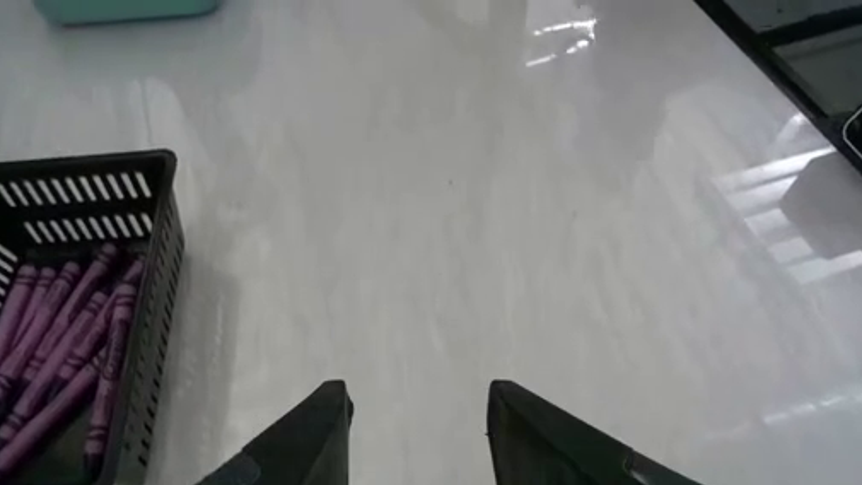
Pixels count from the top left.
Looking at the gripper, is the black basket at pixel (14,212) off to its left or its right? left
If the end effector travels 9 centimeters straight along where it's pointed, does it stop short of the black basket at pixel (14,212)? yes
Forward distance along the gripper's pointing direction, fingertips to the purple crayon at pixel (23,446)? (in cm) approximately 10.7 centimeters
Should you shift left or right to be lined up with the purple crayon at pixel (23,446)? left
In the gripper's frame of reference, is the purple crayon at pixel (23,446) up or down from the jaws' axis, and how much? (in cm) down 8.1 centimeters
